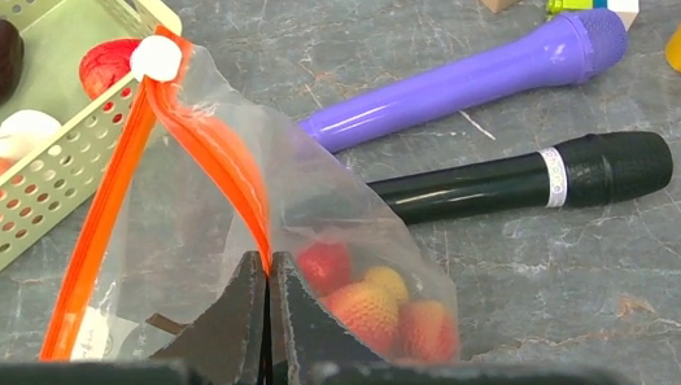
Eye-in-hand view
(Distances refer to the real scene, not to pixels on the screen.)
Distance of the point at [631, 266] relative to the point at [658, 357]?
Just about 2.1 inches.
what is distance between the point at [533, 84] and the point at [413, 1]
roughly 4.9 inches
Compute the depth of the point at [450, 151] in camera coordinates.
15.8 inches, roughly.
